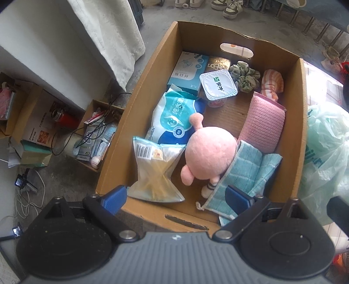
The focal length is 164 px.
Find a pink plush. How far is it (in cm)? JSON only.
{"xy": [210, 151], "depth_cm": 25.5}
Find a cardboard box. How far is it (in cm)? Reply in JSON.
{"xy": [139, 122], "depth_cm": 28.6}
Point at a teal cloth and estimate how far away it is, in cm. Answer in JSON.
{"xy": [246, 173], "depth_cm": 28.3}
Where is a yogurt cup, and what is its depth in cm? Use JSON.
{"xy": [218, 86], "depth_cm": 29.4}
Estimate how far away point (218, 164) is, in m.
0.258
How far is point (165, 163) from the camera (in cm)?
27.1
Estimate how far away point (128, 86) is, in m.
0.864
